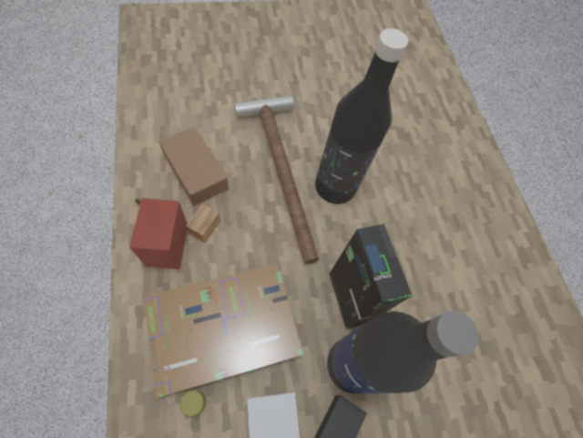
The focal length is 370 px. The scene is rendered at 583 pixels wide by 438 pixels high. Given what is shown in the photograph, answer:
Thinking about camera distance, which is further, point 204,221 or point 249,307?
point 204,221

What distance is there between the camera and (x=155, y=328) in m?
0.501

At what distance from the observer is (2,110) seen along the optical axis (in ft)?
4.643

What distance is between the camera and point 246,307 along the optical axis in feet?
1.722

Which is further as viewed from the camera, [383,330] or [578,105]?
[578,105]

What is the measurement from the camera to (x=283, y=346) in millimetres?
507

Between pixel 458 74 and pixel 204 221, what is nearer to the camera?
pixel 204 221

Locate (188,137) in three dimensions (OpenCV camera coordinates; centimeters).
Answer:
(-17.5, -13.8, 62.3)

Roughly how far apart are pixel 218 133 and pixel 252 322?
13.91 inches

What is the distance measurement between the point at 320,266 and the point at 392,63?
31.6 cm

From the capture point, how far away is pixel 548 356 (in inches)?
22.08

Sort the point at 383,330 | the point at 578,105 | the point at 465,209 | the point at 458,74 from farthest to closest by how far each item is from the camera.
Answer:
the point at 578,105 → the point at 458,74 → the point at 465,209 → the point at 383,330

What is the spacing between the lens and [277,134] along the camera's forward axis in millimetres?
662

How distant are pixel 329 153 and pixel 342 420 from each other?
14.15 inches

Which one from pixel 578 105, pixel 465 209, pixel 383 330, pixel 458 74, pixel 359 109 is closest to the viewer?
pixel 383 330

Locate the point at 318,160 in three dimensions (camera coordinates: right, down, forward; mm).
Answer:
(49, -108, 676)

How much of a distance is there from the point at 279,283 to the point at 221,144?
28.4 centimetres

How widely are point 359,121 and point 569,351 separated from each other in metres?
0.485

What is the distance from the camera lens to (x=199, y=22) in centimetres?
80.3

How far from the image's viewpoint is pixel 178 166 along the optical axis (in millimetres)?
597

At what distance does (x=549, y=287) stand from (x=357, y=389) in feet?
1.315

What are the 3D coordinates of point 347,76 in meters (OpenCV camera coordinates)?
(0.118, -0.300, 0.776)

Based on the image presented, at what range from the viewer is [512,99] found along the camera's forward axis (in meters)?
1.708
